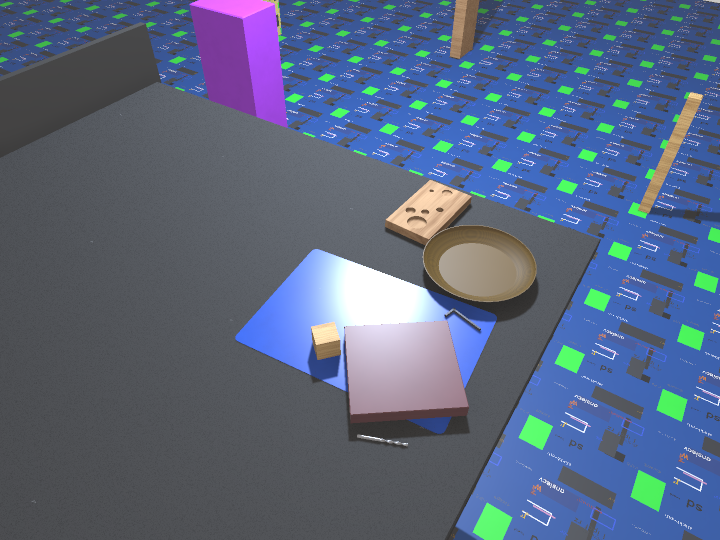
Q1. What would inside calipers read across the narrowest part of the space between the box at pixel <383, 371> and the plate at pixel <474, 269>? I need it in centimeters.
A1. 5.6 cm

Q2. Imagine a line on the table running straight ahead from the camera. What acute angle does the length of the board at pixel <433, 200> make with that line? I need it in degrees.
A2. 36°

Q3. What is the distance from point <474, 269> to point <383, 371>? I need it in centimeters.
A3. 28.8 cm

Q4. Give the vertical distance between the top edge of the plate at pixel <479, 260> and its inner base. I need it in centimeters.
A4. 1.9 cm

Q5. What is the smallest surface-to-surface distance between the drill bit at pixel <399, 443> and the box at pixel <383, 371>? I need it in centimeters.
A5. 1.8 cm

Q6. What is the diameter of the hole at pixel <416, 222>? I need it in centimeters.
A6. 3.8 cm

